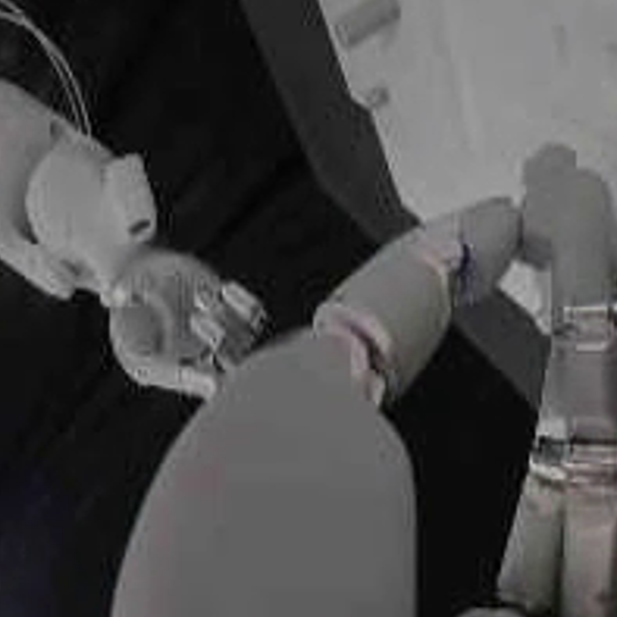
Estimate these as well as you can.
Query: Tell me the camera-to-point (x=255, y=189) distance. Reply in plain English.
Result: Point (x=255, y=189) sits about 139 centimetres away.
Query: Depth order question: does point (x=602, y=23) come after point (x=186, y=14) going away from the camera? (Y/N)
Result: N
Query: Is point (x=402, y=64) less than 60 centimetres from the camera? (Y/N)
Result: Y
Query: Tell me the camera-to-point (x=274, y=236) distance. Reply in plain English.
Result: It's roughly 145 centimetres from the lens.
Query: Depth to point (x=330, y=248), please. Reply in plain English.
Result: It's roughly 147 centimetres from the lens.
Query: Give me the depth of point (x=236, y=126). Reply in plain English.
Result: 130 centimetres from the camera.
